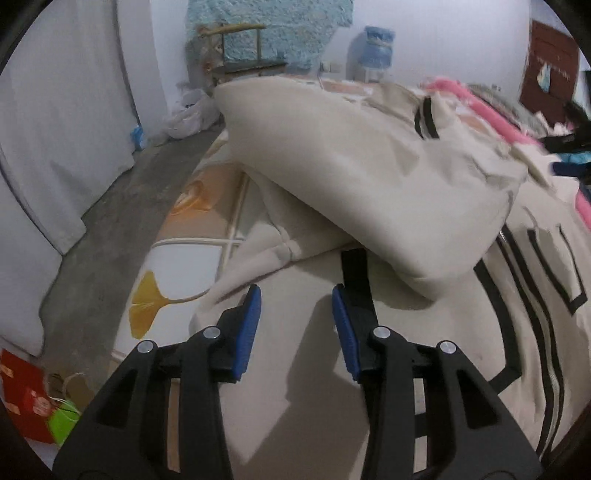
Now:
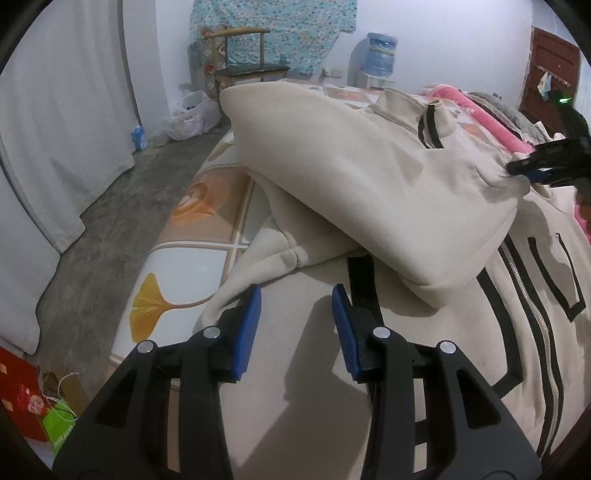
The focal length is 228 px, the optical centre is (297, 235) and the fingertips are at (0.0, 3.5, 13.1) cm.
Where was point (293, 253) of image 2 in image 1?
[287, 247]
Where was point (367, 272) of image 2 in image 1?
[361, 266]
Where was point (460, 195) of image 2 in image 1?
[456, 186]
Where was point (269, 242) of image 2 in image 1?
[263, 237]
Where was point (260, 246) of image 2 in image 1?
[255, 241]
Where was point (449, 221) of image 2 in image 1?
[446, 213]
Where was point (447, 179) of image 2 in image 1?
[443, 170]
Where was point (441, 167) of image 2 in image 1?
[437, 158]
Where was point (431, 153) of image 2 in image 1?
[427, 144]
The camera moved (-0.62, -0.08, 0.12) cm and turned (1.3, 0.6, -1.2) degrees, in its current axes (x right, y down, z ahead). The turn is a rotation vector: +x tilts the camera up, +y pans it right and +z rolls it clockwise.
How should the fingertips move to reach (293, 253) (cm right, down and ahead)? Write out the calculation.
In image 1: (287, 247)
Lens distortion: small
Corrected for the turn = (287, 247) rotated by (-1.3, -0.6, 1.2) degrees = (284, 252)
Shift in x = 284 - 293 = -9 px, too small to triangulate
Depth by eye ~ 13.5 cm
Right of the camera = (x - centre x) * depth / focal length = (293 - 297) * 13.5 / 228 = -0.2 cm
Down from the camera = (y - centre y) * depth / focal length = (253 - 235) * 13.5 / 228 = 1.1 cm
Offset = (right, down, depth) - fingertips = (-0.2, 1.1, 13.5) - (0.0, 3.5, 13.1) = (-0.2, -2.4, 0.4) cm
Would the fingertips close on that exact spot? no
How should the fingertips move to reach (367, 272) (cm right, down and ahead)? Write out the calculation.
In image 1: (361, 266)
Lens distortion: small
Corrected for the turn = (361, 266) rotated by (-1.3, -0.6, 1.2) degrees = (358, 273)
Shift in x = 358 - 367 = -9 px, too small to triangulate
Depth by eye ~ 13.8 cm
Right of the camera ~ 4.5 cm
Down from the camera ~ 2.4 cm
Offset = (right, down, depth) - fingertips = (4.5, 2.4, 13.8) - (0.0, 3.5, 13.1) = (4.5, -1.1, 0.7) cm
Would the fingertips close on that exact spot? maybe
